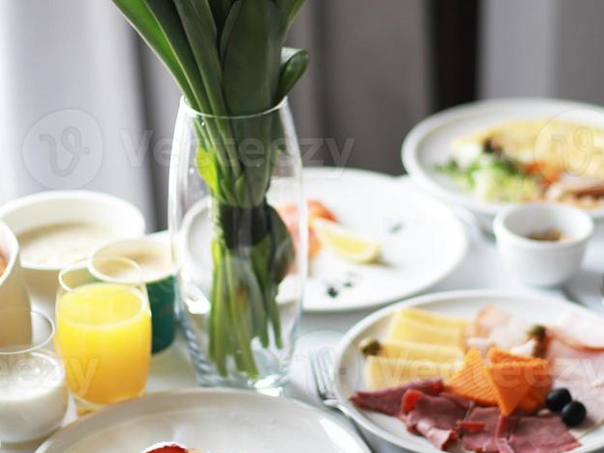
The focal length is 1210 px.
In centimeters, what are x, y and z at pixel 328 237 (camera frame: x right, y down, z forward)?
(4, 2, 180)

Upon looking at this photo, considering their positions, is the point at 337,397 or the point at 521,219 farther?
the point at 521,219

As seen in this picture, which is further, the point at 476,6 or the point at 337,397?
the point at 476,6

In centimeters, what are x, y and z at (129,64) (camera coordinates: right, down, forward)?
(-36, -34, 253)

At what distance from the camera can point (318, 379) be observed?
56.6 inches

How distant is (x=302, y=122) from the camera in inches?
115

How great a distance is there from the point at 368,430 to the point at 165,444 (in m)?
0.22

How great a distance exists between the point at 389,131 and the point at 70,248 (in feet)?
5.19

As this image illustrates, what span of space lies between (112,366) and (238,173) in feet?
0.89

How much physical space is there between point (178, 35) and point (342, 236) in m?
0.56

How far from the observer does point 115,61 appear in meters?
2.51

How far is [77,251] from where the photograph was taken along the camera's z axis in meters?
1.63

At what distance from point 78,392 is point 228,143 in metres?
0.35

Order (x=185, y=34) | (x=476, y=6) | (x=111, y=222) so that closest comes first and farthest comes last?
(x=185, y=34) → (x=111, y=222) → (x=476, y=6)

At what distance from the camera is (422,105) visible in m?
3.08

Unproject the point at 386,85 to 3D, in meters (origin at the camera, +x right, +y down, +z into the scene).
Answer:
(0.21, -0.36, 3.04)

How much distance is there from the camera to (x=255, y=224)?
1.38 m

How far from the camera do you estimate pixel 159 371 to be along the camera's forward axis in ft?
5.02

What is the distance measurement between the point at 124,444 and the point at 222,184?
0.31 metres

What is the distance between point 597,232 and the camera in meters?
1.84

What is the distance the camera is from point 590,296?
65.2 inches

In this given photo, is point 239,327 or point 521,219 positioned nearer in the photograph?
point 239,327

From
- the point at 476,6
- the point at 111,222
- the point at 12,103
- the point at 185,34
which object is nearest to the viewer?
the point at 185,34
